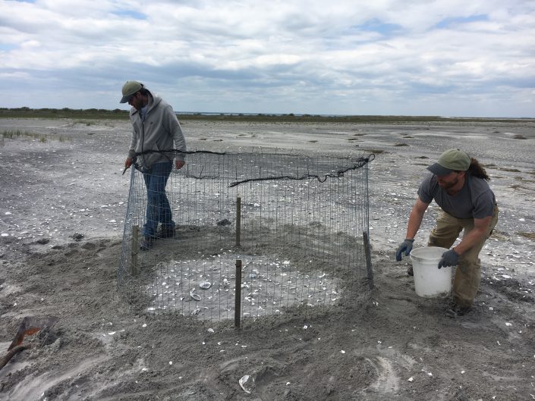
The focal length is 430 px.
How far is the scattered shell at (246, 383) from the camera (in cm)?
350.6
